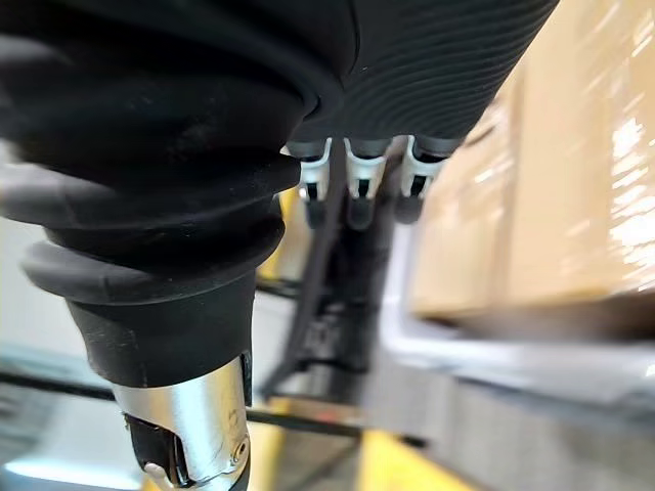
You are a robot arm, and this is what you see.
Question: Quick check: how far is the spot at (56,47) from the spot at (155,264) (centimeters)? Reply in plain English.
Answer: Just about 3.1cm.

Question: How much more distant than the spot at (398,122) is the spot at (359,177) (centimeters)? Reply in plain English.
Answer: Looks like 5.5cm.

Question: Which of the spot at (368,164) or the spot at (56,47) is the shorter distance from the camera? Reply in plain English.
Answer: The spot at (56,47), by the look of it.

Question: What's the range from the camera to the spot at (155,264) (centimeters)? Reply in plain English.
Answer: About 5.1cm.

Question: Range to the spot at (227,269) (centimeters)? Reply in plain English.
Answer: 5.6cm.

